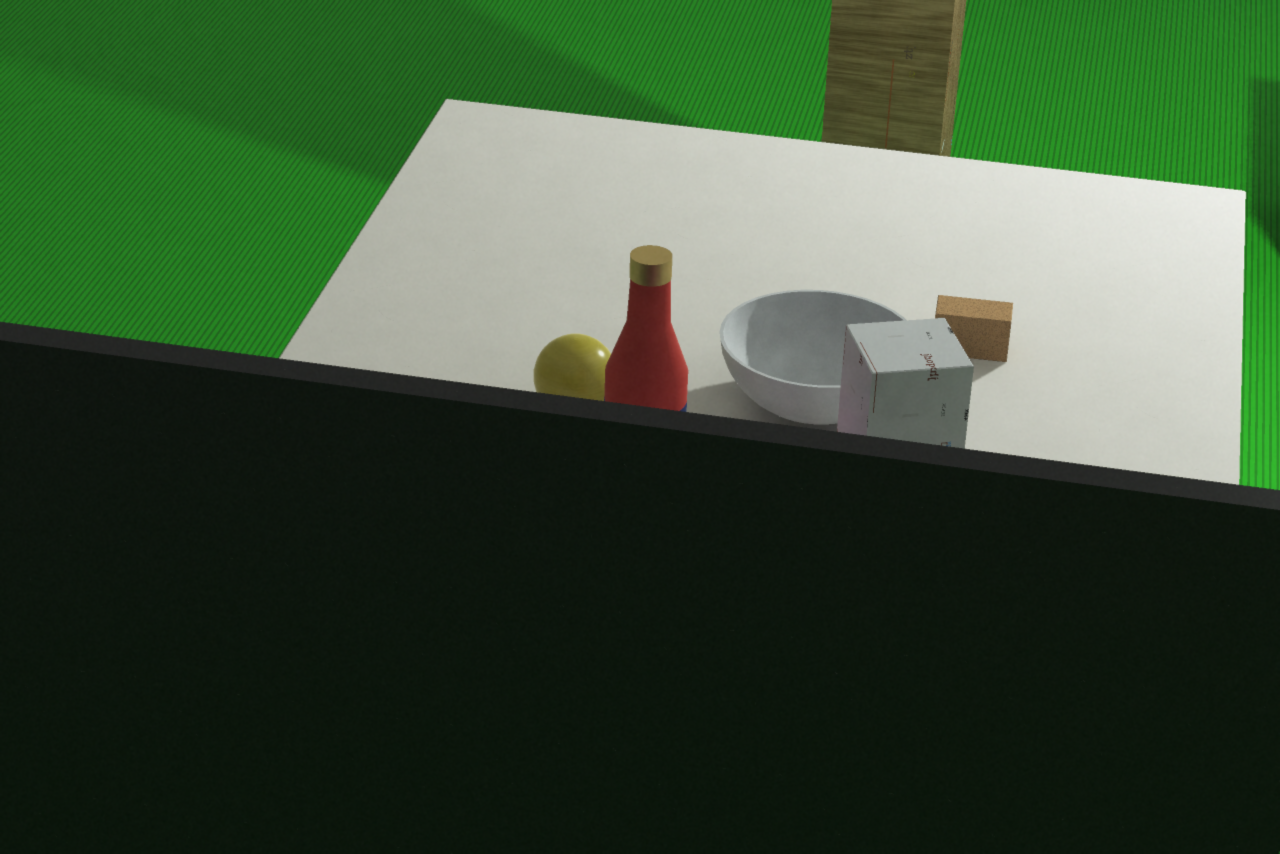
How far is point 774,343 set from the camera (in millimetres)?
2220

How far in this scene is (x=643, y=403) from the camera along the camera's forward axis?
192.5cm

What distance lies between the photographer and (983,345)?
2.246 m

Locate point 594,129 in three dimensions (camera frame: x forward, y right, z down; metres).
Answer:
(2.616, -0.044, -0.288)

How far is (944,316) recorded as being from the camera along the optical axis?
7.344 ft

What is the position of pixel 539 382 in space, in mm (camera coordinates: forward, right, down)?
(2125, -79, -35)

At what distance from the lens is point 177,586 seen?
5.193 ft

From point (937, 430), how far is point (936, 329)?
0.237 feet

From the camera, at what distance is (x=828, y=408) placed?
210.4cm

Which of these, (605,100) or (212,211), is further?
(605,100)

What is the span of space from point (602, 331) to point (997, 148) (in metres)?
2.090

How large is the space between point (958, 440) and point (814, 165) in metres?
0.759

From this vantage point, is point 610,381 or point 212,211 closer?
point 610,381

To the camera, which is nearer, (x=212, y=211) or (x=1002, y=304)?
(x=1002, y=304)

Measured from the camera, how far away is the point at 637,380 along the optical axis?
1918mm

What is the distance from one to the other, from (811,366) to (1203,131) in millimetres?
2278

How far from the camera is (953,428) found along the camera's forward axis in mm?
1845
